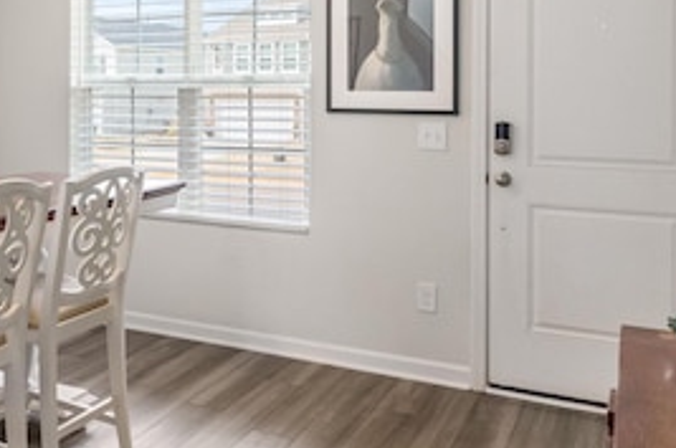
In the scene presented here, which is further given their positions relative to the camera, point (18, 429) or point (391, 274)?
point (391, 274)

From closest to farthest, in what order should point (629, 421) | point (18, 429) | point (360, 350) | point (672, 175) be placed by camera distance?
point (629, 421) < point (18, 429) < point (672, 175) < point (360, 350)

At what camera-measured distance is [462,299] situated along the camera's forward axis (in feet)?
11.9

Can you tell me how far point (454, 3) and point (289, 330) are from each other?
1.75 meters

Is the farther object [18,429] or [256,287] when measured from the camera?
[256,287]

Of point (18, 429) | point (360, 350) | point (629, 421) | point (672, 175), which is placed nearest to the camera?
point (629, 421)

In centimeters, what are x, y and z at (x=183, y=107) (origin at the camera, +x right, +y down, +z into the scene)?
(-84, -63, 414)

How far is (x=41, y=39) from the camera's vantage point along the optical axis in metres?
4.31

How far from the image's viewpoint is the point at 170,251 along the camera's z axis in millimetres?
4215

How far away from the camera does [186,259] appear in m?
4.18

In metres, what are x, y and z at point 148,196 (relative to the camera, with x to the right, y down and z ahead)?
(-0.76, -0.11, 3.08)

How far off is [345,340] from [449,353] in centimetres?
49

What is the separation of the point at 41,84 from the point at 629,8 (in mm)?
3092

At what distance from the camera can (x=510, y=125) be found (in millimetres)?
3424

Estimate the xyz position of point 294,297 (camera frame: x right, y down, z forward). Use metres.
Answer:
(-0.23, 0.34, 3.96)

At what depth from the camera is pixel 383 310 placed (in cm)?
378

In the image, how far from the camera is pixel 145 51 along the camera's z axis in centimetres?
417

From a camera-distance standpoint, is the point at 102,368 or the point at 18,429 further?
the point at 102,368

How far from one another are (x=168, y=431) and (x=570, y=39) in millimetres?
2222

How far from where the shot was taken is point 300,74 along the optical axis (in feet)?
12.5

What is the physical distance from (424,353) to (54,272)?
1887 millimetres

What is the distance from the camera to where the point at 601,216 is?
3.37 meters

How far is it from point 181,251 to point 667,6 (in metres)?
2.55
